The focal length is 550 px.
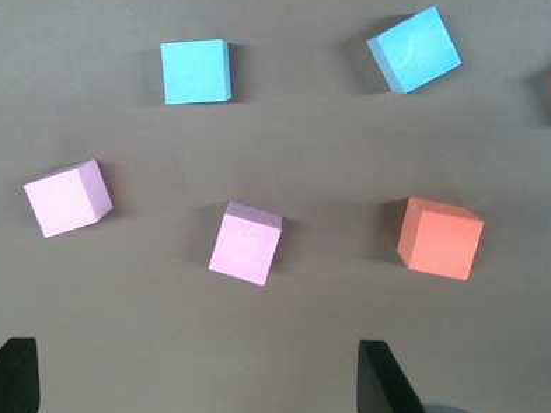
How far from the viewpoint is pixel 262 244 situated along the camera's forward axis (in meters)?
0.56

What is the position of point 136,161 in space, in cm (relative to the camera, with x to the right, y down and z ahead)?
(-15.6, -5.1, 59.9)

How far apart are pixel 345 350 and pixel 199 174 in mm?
267

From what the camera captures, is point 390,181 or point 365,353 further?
point 390,181

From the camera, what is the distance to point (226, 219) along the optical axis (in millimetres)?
553

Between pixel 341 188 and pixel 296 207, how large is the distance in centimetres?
5.4

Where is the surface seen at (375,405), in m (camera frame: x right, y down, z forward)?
(0.024, 0.049, 0.139)

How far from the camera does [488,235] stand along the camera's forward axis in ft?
2.03

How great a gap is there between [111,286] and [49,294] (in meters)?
0.08

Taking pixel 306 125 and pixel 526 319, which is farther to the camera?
pixel 526 319

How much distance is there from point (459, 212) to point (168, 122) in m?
0.32

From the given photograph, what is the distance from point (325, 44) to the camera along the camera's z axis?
0.57m

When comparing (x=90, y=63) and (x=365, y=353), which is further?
(x=90, y=63)

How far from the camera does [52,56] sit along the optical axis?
0.57m

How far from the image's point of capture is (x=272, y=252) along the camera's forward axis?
0.56 meters

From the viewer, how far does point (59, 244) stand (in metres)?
0.62

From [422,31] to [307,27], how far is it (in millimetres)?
120

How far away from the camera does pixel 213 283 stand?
63.4cm

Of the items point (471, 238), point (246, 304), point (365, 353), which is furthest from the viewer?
point (246, 304)

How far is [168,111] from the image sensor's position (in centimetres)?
58.5

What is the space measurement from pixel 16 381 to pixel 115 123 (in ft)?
1.60

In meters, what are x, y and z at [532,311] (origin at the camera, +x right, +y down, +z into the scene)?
(0.286, 0.116, 0.639)

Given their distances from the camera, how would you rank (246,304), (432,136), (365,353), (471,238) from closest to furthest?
(365,353), (471,238), (432,136), (246,304)
